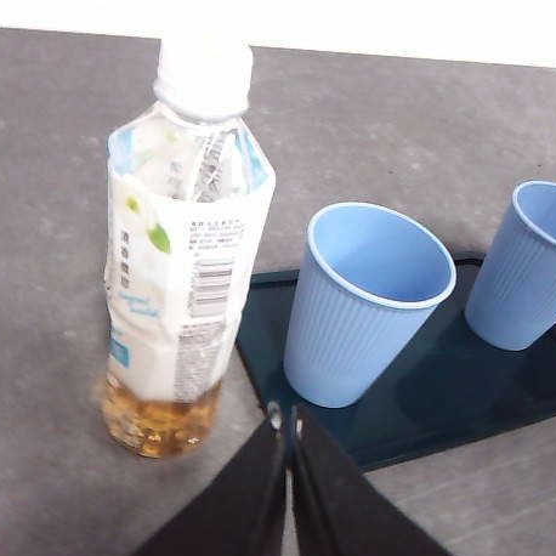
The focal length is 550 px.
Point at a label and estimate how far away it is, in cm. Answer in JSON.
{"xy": [181, 255], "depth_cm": 20.6}
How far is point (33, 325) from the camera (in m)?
0.342
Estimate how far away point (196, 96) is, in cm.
18.6
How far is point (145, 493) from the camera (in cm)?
28.7
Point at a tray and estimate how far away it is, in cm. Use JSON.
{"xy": [452, 391], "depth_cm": 38.2}
